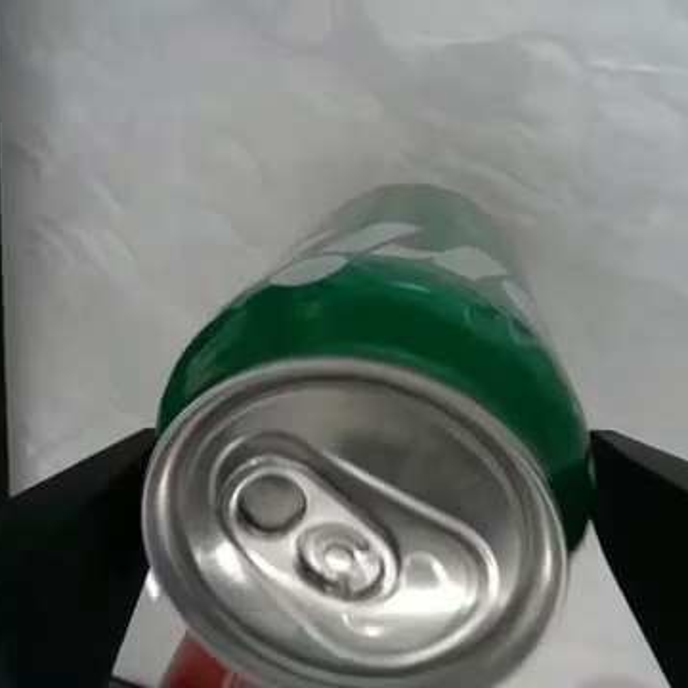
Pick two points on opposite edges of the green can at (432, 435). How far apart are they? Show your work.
Physical size ≈ 6.1 cm
Endpoints: (157, 435), (589, 435)
Size in the image = 589 − 157 = 432 px
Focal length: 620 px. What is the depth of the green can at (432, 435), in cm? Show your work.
Distance from the camera = focal length × physical size / size in the image = 620 × 6.1 / 432 = 8.8 cm
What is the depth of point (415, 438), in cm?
7.8
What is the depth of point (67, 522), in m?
0.077
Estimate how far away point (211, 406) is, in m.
0.080
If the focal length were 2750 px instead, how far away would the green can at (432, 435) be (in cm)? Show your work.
Distance from the camera = focal length × physical size / size in the image = 2750 × 6.1 / 432 = 38.8 cm
